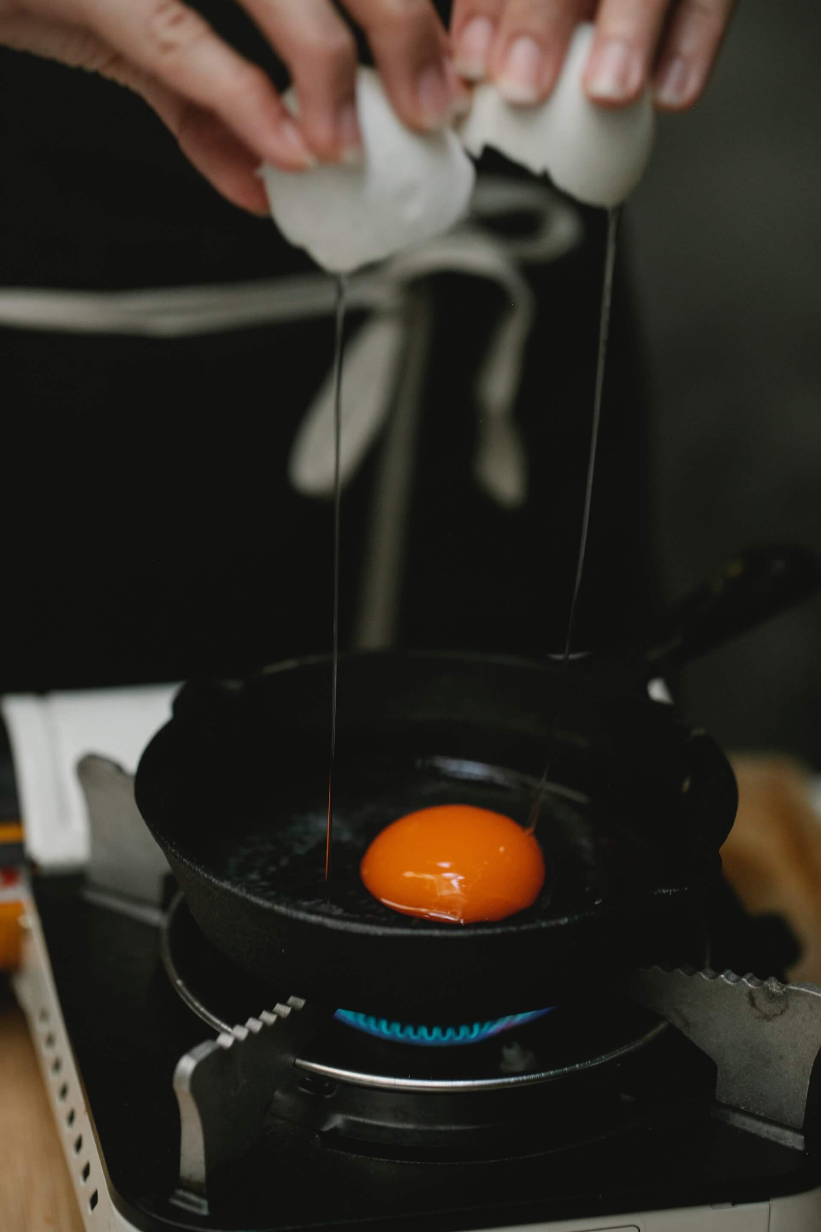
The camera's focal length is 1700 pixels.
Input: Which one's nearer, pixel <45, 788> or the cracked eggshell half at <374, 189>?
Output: cracked eggshell half at <374, 189>
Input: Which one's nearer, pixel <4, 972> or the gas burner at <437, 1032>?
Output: gas burner at <437, 1032>
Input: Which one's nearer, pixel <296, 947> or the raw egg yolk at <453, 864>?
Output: pixel <296, 947>
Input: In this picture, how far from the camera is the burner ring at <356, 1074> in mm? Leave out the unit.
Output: 397
